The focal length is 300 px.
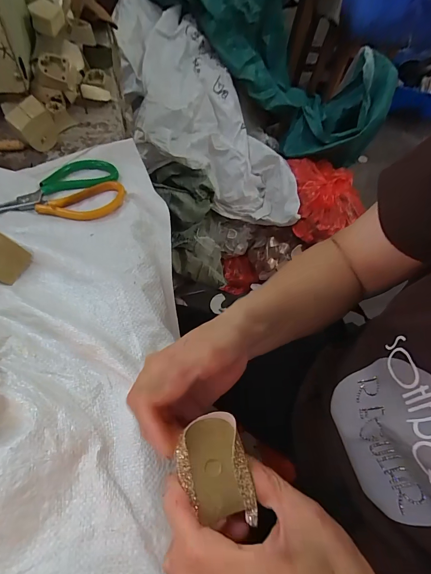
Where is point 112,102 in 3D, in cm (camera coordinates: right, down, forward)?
(-17.8, -29.4, 54.4)

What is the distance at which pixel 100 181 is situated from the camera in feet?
1.34

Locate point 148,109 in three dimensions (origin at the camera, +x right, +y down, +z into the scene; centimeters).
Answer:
(-19.2, -45.7, 88.8)

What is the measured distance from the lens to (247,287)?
125.5cm

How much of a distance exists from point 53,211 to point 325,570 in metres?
0.41

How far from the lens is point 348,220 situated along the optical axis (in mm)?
1144

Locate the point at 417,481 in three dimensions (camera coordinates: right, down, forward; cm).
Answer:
(15.4, 15.3, 22.9)

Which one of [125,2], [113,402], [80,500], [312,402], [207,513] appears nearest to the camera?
[207,513]

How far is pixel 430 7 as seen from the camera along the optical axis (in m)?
1.31

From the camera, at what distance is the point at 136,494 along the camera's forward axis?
0.646 ft

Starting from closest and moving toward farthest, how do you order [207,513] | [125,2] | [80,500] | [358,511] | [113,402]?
[207,513], [80,500], [113,402], [358,511], [125,2]

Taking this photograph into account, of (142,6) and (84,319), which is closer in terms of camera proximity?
(84,319)

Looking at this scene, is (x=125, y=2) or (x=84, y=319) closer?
(x=84, y=319)

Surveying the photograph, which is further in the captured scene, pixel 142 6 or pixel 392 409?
pixel 142 6

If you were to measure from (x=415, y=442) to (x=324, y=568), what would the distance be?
0.12 m

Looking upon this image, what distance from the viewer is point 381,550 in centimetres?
25.4

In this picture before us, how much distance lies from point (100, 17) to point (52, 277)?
67.1 cm

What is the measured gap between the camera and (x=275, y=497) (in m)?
0.16

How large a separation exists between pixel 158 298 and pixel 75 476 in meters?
0.19

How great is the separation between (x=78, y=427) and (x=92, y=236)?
21.8cm

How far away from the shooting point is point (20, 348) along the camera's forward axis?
10.12 inches

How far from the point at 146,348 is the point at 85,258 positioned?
12.4cm

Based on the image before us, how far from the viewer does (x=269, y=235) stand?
3.795 ft
